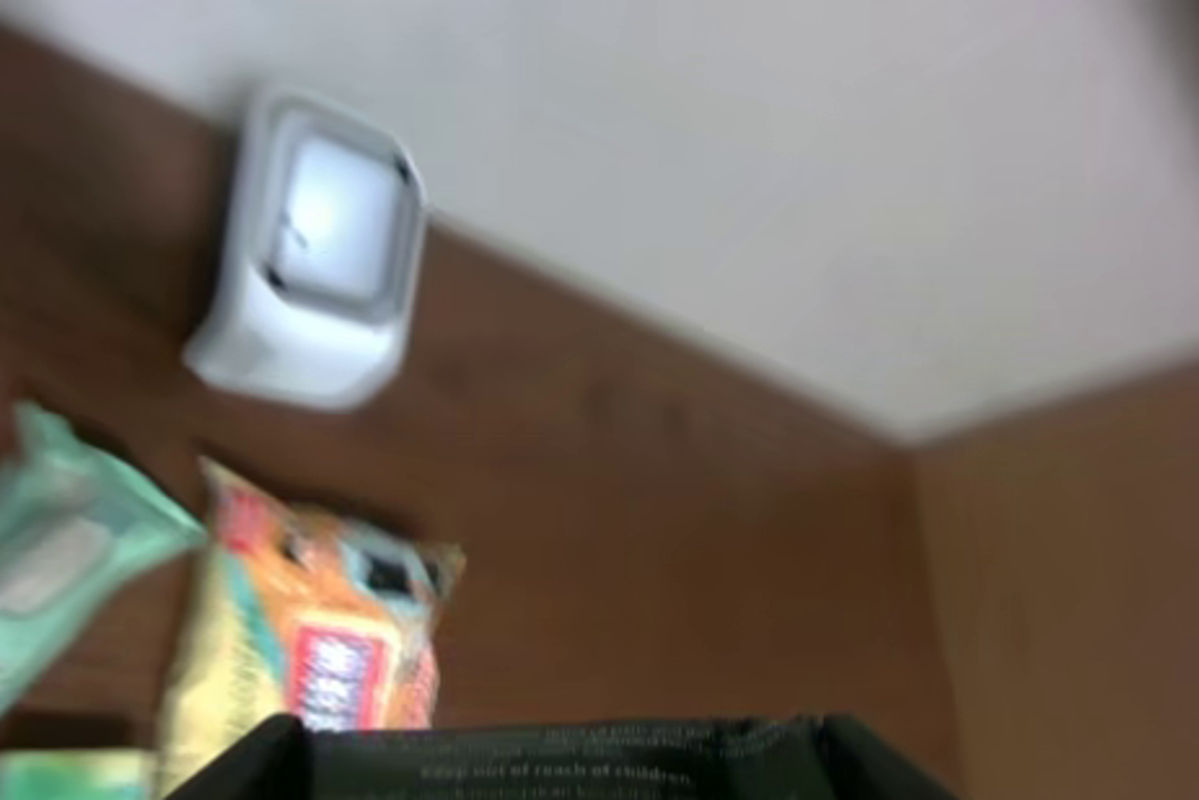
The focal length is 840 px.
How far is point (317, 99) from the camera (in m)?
0.432
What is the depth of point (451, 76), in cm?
42.8
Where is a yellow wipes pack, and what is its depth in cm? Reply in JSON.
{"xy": [322, 594], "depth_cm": 38.2}
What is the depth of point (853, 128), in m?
0.476
